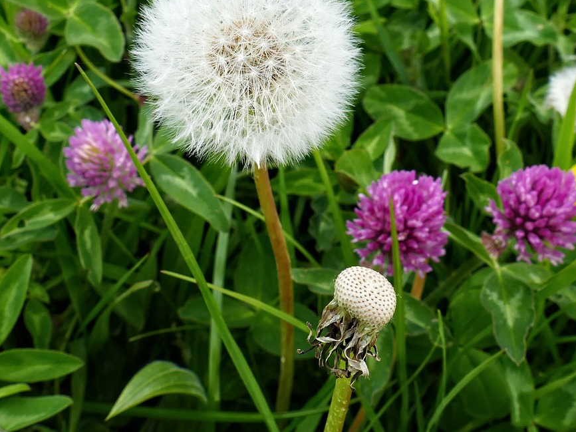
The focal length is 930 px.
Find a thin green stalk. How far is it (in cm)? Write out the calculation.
Position in the image: (196, 275)
Edges: (82, 68), (278, 431)
Span in the image = sqrt((278 - 82)^2 + (431 - 68)^2) = 413 px
Physical span: about 9.2 cm
Depth = focal length * physical span / span in the image = 930 * 9.2 / 413 = 20.7 cm
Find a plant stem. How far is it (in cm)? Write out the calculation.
Position in the image: (219, 298)
Edges: (212, 429), (235, 165)
Span in the image = sqrt((235 - 212)^2 + (429 - 165)^2) = 265 px
Physical span: about 6.8 cm
Depth = focal length * physical span / span in the image = 930 * 6.8 / 265 = 23.9 cm
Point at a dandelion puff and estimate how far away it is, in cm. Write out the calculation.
Position in the image: (249, 58)
Edges: (138, 31), (356, 84)
Span in the image = sqrt((356 - 138)^2 + (84 - 31)^2) = 224 px
Physical span: about 5.1 cm
Depth = focal length * physical span / span in the image = 930 * 5.1 / 224 = 21.2 cm
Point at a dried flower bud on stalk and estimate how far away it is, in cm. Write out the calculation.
Position in the image: (353, 322)
Edges: (332, 373), (374, 270)
Span in the image = sqrt((374 - 332)^2 + (373 - 270)^2) = 111 px
Physical span: about 2.0 cm
Depth = focal length * physical span / span in the image = 930 * 2.0 / 111 = 16.8 cm
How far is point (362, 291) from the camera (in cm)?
16.9
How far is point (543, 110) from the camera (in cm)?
30.8
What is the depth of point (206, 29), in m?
0.21
